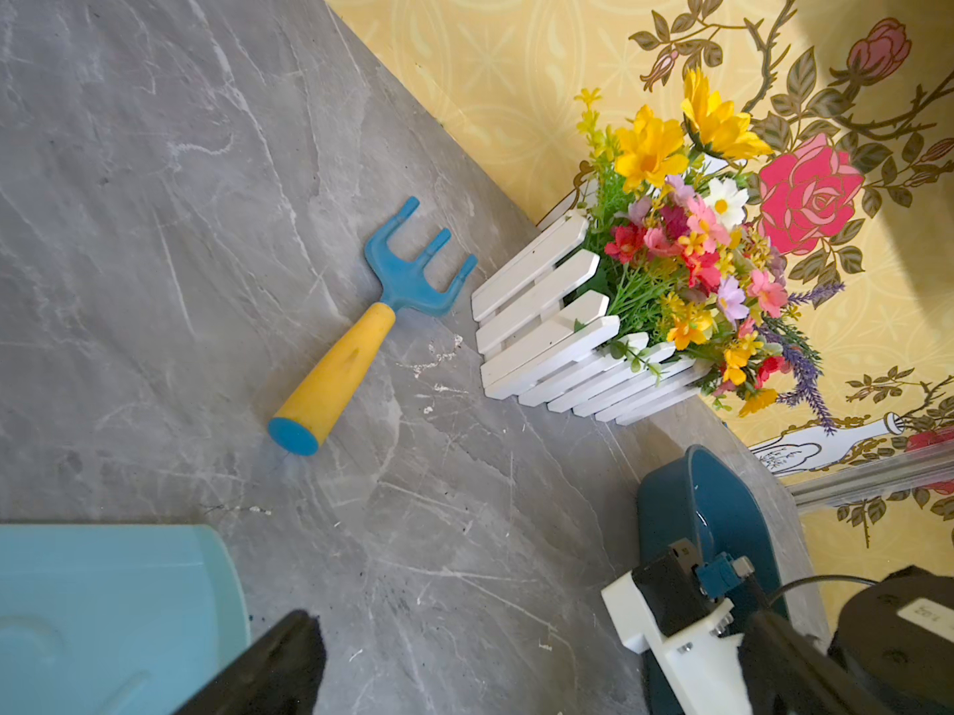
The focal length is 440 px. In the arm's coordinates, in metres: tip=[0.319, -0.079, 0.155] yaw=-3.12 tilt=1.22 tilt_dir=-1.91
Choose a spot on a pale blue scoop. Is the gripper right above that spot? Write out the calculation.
Pale blue scoop: at (24, 619)
Where the gripper would land: (272, 676)
Error right in the image ≈ -0.081 m
Error up in the image ≈ 0.012 m
Image right, in the arm's axes = (cos(yaw), sin(yaw)) = (cos(-3.12), sin(-3.12)) = (-1.000, -0.022)
Image up, in the arm's axes = (-sin(yaw), cos(yaw)) = (0.022, -1.000)
Move = error right · image right + error up · image up = -0.081 · (-1.000, -0.022) + 0.012 · (0.022, -1.000) = (0.081, -0.010) m
New position = tip + move = (0.319, -0.079) + (0.081, -0.010) = (0.400, -0.089) m
Distance to move = √(0.081² + (-0.010)²) = 0.082 m
Lined up (within 0.02 m)? 0.082 ≥ 0.02, so no
